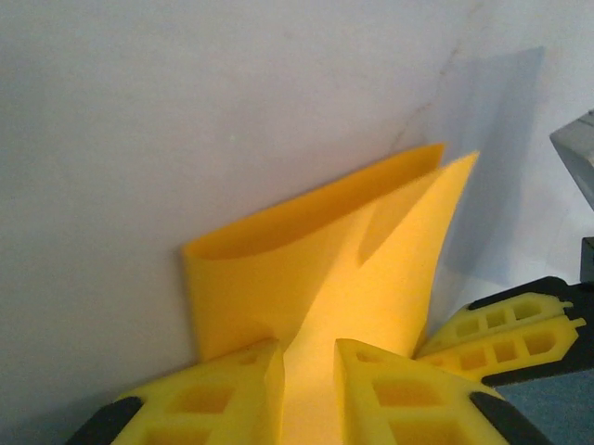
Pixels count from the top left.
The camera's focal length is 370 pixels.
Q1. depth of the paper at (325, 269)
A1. 9.9 centimeters

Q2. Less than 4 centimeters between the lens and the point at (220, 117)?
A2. no

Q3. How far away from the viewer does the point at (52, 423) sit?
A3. 6.2 centimeters

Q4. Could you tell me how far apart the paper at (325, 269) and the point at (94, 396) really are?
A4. 5.9 centimeters

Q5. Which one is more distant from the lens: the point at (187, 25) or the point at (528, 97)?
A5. the point at (528, 97)

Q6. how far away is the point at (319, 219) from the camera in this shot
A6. 9.5 centimeters

